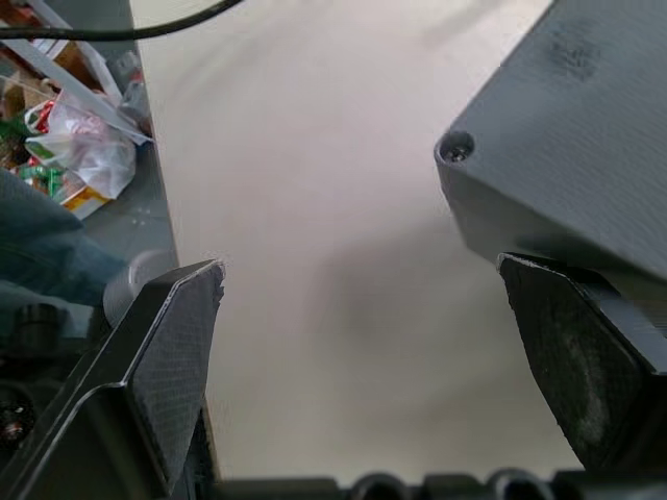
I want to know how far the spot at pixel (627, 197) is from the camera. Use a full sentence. Looking through the camera, the spot at pixel (627, 197) is about 7.4 centimeters away.
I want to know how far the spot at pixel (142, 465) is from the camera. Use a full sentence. Looking through the camera, the spot at pixel (142, 465) is about 6.3 centimeters away.
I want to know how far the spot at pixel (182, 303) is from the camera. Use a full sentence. Looking through the camera, the spot at pixel (182, 303) is about 7.7 centimeters away.
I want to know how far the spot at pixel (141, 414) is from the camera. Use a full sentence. Looking through the camera, the spot at pixel (141, 414) is about 6.1 centimeters away.
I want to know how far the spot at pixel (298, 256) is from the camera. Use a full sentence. Looking through the camera, the spot at pixel (298, 256) is about 15.6 centimeters away.
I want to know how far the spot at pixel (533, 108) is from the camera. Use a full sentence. Looking through the camera, the spot at pixel (533, 108) is about 8.3 centimeters away.
